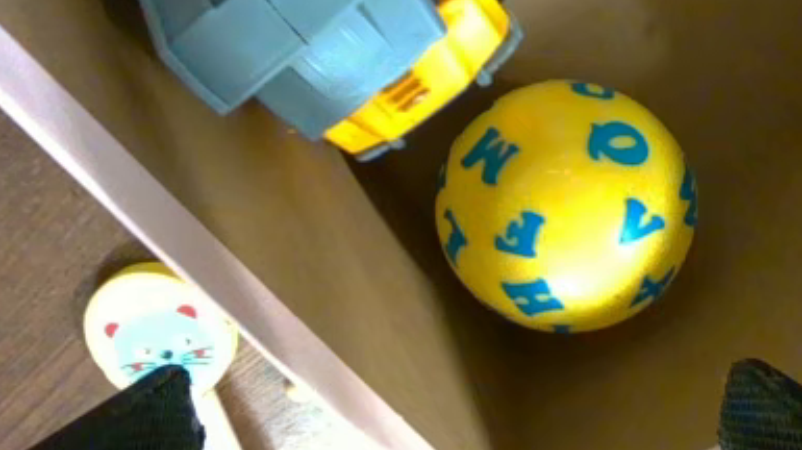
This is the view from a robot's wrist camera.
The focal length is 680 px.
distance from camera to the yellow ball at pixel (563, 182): 15.8 centimeters
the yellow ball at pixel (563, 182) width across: 6.3 centimeters
